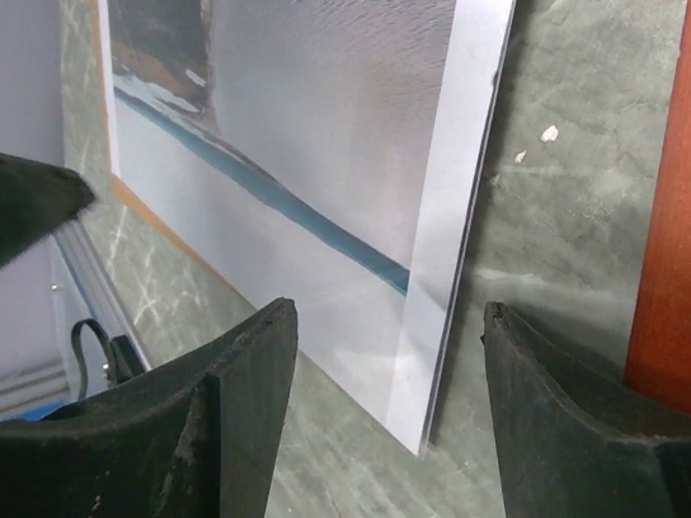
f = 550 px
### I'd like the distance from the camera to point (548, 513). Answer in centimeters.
Around 7.6 centimeters.

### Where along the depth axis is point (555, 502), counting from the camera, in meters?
It's roughly 0.072 meters from the lens.

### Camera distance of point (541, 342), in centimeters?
10.6 centimeters, roughly.

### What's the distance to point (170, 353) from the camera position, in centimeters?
39.1 centimeters or so.

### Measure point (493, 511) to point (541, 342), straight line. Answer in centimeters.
Around 8.8 centimeters.

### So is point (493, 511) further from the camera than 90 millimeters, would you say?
Yes.

